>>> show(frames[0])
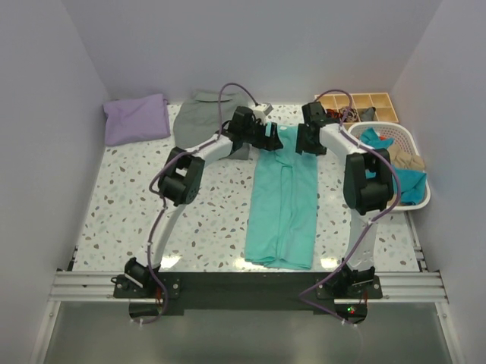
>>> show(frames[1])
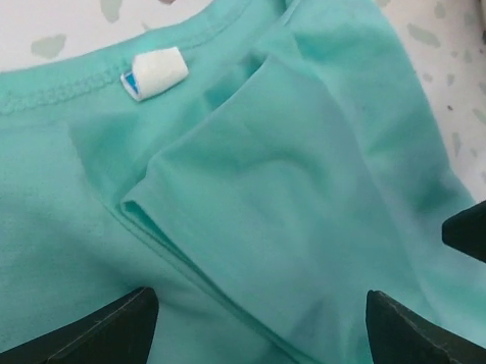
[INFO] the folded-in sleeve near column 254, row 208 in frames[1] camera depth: 0.166 m
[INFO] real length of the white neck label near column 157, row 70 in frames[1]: 0.029 m
